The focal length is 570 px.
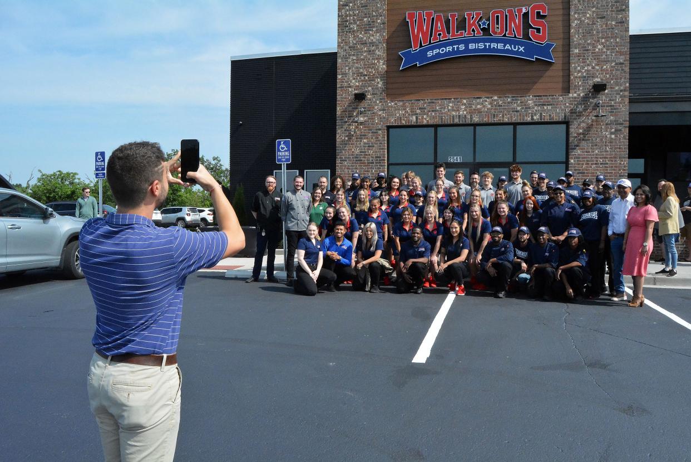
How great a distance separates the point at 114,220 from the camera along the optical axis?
208 cm

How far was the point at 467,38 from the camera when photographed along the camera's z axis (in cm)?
1426

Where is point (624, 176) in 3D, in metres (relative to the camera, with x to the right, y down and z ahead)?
(6.68, -1.31, 13.67)

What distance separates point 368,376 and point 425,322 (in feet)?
7.41

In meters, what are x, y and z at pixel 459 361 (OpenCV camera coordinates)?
(1.05, 1.21, 5.29)

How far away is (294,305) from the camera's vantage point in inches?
319

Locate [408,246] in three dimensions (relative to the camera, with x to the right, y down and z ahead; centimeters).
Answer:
(105, 26, 960)

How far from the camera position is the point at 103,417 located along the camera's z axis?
213 cm

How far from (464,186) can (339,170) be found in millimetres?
4810

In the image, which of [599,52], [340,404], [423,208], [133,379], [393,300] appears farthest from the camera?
[599,52]

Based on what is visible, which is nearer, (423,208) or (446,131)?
(423,208)

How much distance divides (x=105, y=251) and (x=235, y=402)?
2530 mm

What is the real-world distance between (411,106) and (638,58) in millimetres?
6356

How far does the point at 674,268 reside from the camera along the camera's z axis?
1066 centimetres

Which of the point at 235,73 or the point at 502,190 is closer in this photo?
the point at 502,190

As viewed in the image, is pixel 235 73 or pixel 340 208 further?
pixel 235 73

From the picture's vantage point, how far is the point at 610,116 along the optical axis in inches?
538

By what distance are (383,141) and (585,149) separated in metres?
4.94

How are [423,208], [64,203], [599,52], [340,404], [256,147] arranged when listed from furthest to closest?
[64,203] → [256,147] → [599,52] → [423,208] → [340,404]

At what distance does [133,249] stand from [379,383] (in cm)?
306

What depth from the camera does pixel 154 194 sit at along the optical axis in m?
2.13

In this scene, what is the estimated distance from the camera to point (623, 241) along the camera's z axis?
869 cm

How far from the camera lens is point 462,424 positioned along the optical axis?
385cm
